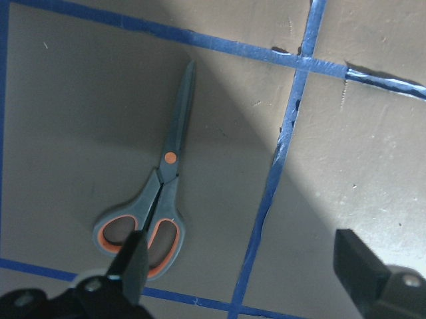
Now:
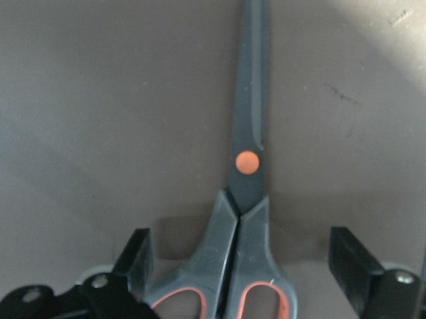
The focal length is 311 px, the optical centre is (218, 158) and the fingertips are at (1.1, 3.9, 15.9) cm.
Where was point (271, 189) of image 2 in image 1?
[181, 173]
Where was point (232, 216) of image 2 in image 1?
[158, 183]
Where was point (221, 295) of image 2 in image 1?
[146, 222]
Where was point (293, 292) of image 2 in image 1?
[182, 227]
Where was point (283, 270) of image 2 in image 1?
[180, 216]
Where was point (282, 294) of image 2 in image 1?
[177, 227]
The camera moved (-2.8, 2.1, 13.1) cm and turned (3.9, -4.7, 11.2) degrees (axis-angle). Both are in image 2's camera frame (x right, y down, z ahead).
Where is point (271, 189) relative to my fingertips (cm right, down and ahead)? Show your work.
Same point in image 1: (181, 173)
Lens distortion: small
Corrected for the turn = (181, 173) rotated by (-3.9, 4.7, -11.2) degrees = (212, 198)
Shift in x = 212 - 271 = -59 px
Pixels from centre = 212 - 218 = -6 px
Depth = (focal length * move right - pixels from centre * move ahead) / shift = (311 * (-2.8) - (-6) * 13.1) / (-59) = (-870.8 - (-78.6)) / (-59) = -792.2 / (-59) = 13.4 cm
Right of the camera = (x - centre x) * depth / focal length = (271 - 218) * 13.4 / 311 = 2.3 cm
Down from the camera = (y - centre y) * depth / focal length = (189 - 158) * 13.4 / 311 = 1.3 cm
Offset = (right, down, depth) - fingertips = (2.3, 1.3, 13.4) - (1.1, 3.9, 15.9) = (1.2, -2.6, -2.5) cm
Between the fingers? no
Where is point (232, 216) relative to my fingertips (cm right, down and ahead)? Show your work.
Same point in image 1: (158, 183)
Lens distortion: small
Corrected for the turn = (158, 183) rotated by (-3.9, 4.7, -11.2) degrees = (192, 213)
Shift in x = 192 - 232 = -40 px
Pixels from centre = 192 - 218 = -26 px
Depth = (focal length * move right - pixels from centre * move ahead) / shift = (311 * (-2.8) - (-26) * 13.1) / (-40) = (-870.8 - (-340.6)) / (-40) = -530.2 / (-40) = 13.3 cm
Right of the camera = (x - centre x) * depth / focal length = (232 - 218) * 13.3 / 311 = 0.6 cm
Down from the camera = (y - centre y) * depth / focal length = (216 - 158) * 13.3 / 311 = 2.5 cm
Offset = (right, down, depth) - fingertips = (0.6, 2.5, 13.3) - (1.1, 3.9, 15.9) = (-0.5, -1.4, -2.6) cm
Between the fingers? no
